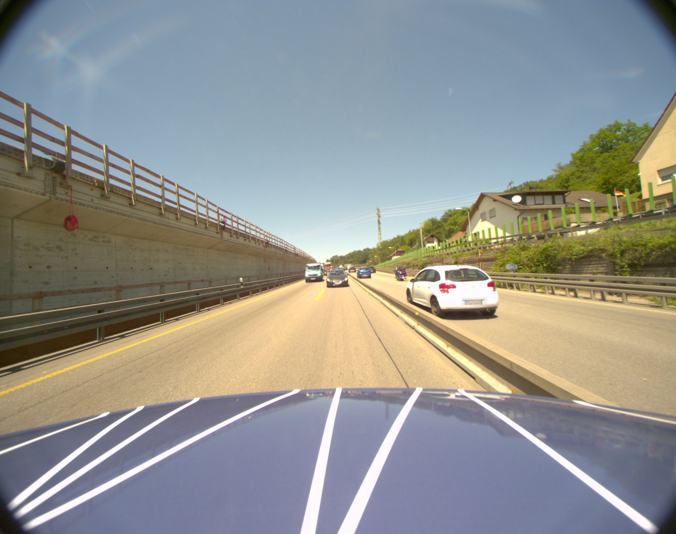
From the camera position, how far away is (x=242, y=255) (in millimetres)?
22750

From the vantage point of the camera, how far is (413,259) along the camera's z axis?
111 ft

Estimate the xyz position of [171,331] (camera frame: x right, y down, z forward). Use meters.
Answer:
(-5.00, 1.82, 7.05)

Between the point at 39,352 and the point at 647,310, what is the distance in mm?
16546

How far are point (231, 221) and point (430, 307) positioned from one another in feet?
54.2

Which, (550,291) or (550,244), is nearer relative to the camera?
(550,291)

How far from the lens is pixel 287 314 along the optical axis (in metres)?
8.84

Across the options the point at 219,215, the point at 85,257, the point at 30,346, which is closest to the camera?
the point at 30,346

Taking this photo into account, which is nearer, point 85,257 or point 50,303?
point 50,303

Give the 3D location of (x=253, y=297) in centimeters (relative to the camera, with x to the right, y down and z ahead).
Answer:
(-559, 181, 1551)

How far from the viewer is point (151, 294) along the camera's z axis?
1176cm

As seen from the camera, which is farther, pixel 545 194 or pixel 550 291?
pixel 545 194

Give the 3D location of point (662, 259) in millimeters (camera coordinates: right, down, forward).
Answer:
(10999, -361, 8094)

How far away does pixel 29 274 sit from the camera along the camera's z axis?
7157 mm

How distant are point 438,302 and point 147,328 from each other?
9.34m

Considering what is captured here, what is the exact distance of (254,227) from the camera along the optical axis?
23400 mm

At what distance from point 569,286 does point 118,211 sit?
18.1 m

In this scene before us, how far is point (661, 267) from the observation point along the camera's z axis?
818cm

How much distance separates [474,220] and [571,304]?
35.4 metres

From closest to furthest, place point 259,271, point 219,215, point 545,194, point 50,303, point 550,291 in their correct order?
1. point 50,303
2. point 550,291
3. point 219,215
4. point 259,271
5. point 545,194

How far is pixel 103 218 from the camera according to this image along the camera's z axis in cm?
852

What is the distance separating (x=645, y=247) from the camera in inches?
332

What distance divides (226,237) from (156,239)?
5.89m
